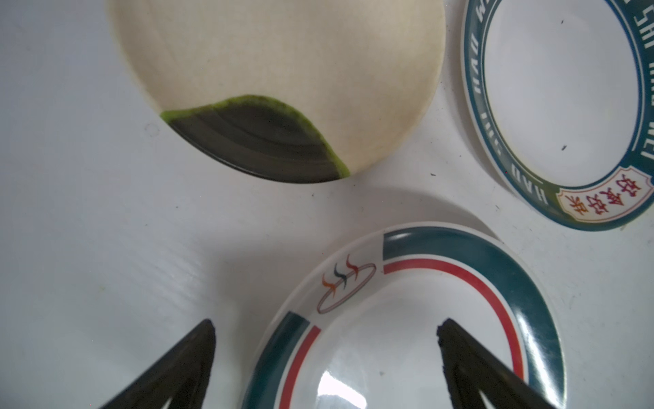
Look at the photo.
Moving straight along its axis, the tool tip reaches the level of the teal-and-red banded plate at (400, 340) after 0.021m.
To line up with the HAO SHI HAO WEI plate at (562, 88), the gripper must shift right.
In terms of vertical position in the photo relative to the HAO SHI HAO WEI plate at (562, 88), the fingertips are further down.
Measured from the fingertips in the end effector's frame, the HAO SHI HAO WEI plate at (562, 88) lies 0.158m to the right, 0.081m up and 0.105m forward.
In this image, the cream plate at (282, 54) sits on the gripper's left.
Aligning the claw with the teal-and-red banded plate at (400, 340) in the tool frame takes 0.043m to the right and 0.038m down.
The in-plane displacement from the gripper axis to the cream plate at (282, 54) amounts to 0.022m to the left and 0.097m up.
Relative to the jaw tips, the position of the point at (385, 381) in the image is lower.
